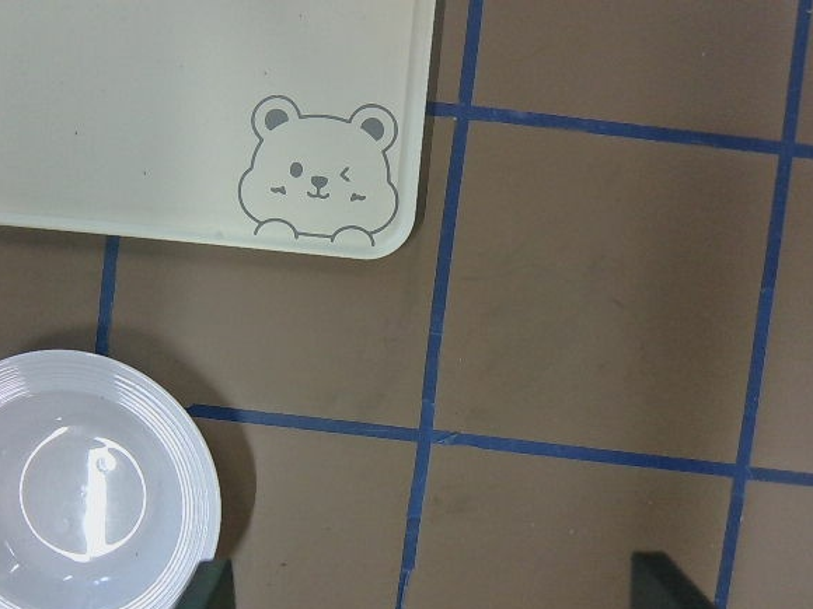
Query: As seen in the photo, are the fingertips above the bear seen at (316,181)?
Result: no
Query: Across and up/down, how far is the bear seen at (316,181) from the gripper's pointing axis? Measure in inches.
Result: left by 2.3 / up by 5.3
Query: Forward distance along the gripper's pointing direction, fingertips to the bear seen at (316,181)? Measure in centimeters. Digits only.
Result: 33.1
